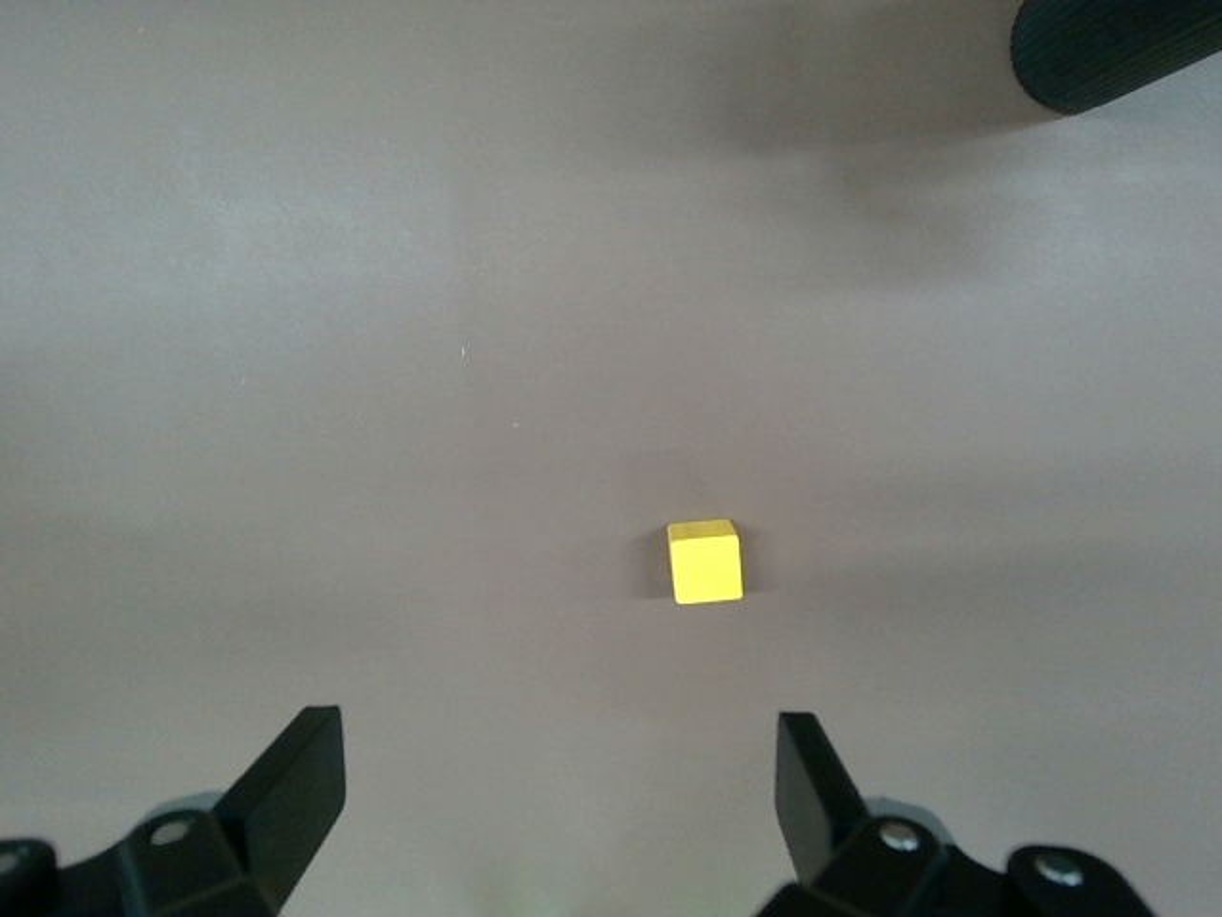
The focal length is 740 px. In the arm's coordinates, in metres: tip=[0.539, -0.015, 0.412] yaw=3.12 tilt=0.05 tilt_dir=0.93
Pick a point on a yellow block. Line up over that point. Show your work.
Yellow block: pixel (707, 562)
Spot straight below the gripper: (612, 454)
Offset right in the image ~ 0.070 m
Offset up in the image ~ -0.073 m
Image right, in the arm's axes = (cos(yaw), sin(yaw)) = (cos(3.12), sin(3.12)) = (-1.000, 0.022)
Image up, in the arm's axes = (-sin(yaw), cos(yaw)) = (-0.022, -1.000)
Move = offset right * image right + offset up * image up = 0.070 * (-1.000, 0.022) + (-0.073) * (-0.022, -1.000) = (-0.068, 0.075) m
Target = tip + move = (0.539, -0.015) + (-0.068, 0.075) = (0.471, 0.060) m
Length of the move = sqrt((-0.068)**2 + 0.075**2) = 0.101 m
Lined up already (within 0.02 m)? 0.101 >= 0.02, so no
